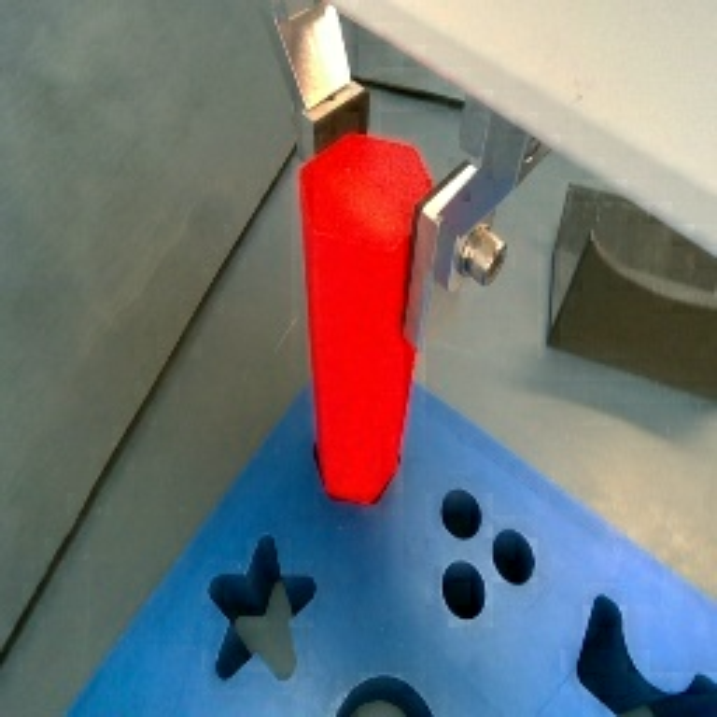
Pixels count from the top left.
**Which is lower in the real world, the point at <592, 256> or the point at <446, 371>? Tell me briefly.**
It's the point at <446, 371>.

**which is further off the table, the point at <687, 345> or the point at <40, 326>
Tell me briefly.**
The point at <40, 326> is higher.

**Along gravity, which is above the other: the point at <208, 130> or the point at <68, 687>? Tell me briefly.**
It's the point at <208, 130>.

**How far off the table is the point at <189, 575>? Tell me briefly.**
It's 2.0 inches up.

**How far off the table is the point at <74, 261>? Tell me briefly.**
It's 2.5 inches up.

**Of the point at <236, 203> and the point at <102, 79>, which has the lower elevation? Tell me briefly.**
It's the point at <236, 203>.

